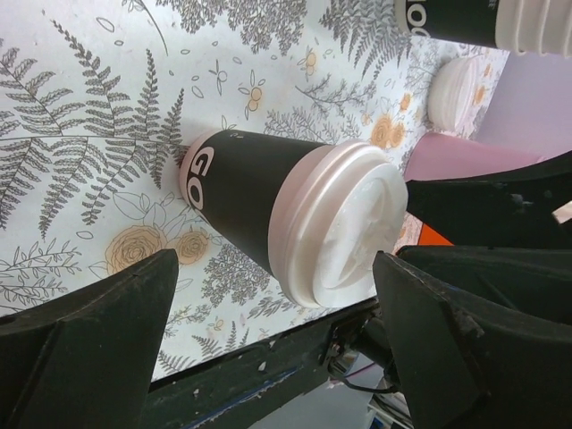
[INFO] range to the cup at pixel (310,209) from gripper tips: 1.0 in
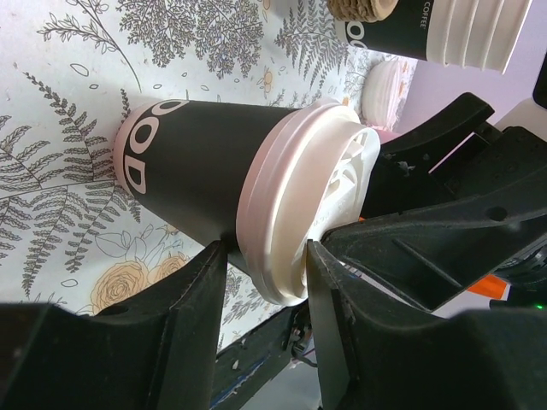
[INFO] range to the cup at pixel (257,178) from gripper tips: 1.6 in
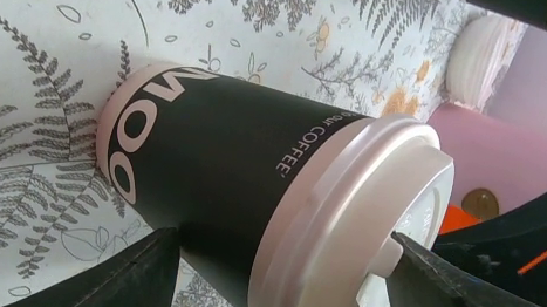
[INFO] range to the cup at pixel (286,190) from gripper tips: 1.3 in
